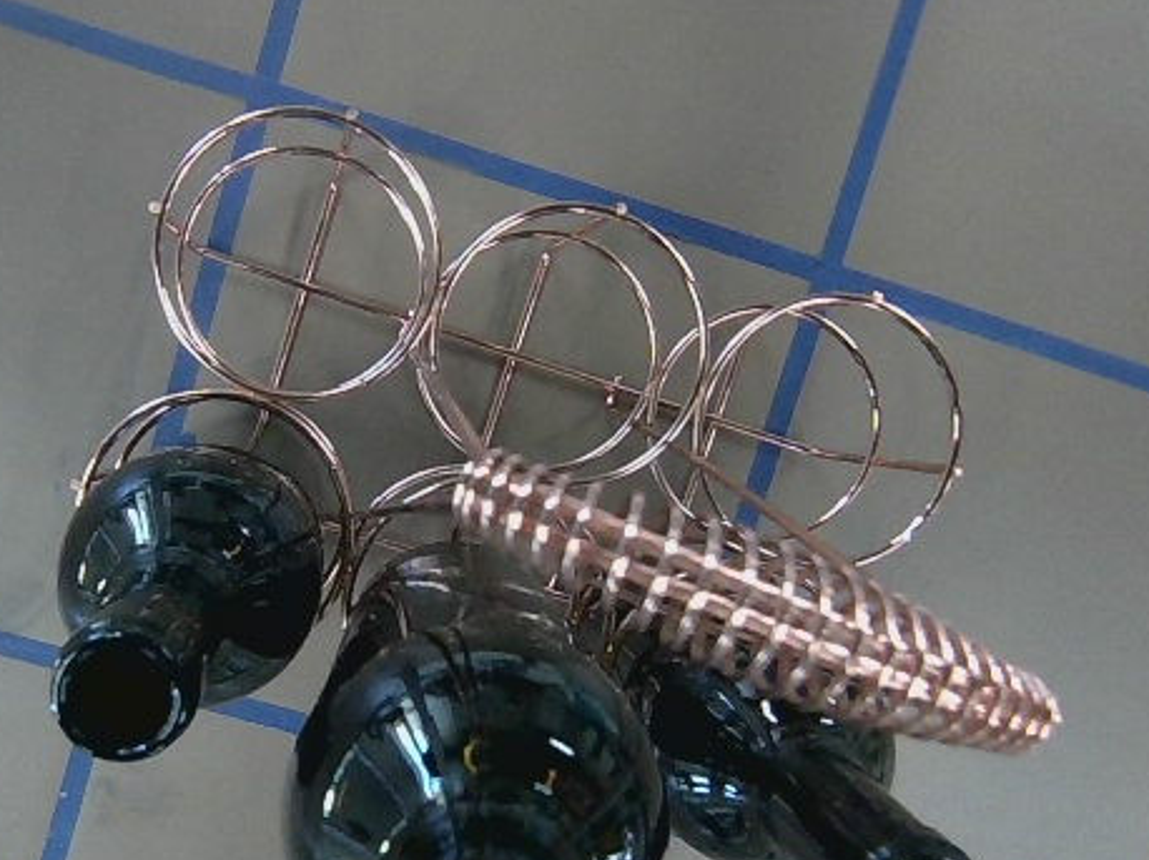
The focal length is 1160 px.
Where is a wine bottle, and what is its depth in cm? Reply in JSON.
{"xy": [189, 562], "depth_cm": 28.0}
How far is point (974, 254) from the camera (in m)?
0.473
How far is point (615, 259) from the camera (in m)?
0.461
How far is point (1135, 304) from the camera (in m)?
0.480
